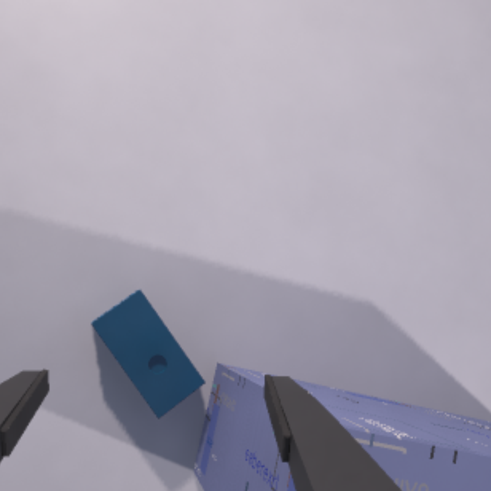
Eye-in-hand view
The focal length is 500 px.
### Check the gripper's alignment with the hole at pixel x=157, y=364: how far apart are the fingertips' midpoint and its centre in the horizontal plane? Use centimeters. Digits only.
1.9

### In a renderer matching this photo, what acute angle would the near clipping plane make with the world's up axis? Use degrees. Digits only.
72

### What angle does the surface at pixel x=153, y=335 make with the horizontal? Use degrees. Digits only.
0

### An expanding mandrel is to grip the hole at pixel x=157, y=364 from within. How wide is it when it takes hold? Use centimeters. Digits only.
1.1

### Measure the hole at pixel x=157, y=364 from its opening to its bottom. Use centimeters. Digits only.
0.3

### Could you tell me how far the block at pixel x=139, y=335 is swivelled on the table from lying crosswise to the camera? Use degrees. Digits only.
54

